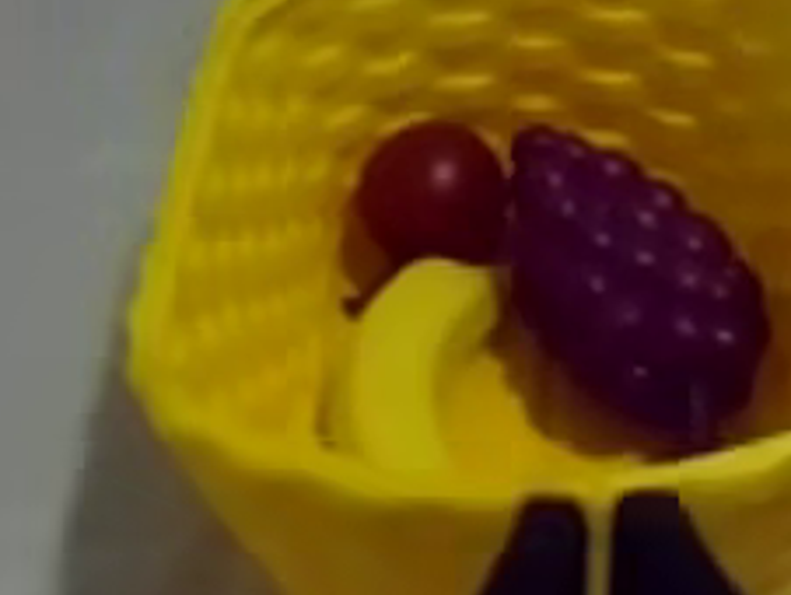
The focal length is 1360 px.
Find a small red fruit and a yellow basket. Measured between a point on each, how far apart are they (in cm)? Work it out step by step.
Small red fruit: pixel (432, 187), depth ≈ 43.4 cm
Yellow basket: pixel (652, 26), depth ≈ 44.3 cm
Difference across the image ≈ 8.9 cm
Depth difference = 44.3 - 43.4 = 0.9 cm
Straight-line distance = sqrt(difference across the image^2 + depth difference^2) = sqrt(8.9^2 + 0.9^2) = 8.9 cm
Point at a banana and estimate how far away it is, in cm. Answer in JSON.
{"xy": [425, 323], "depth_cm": 40.9}
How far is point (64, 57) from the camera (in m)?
0.577
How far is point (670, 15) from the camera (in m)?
0.440
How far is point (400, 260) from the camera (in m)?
0.438
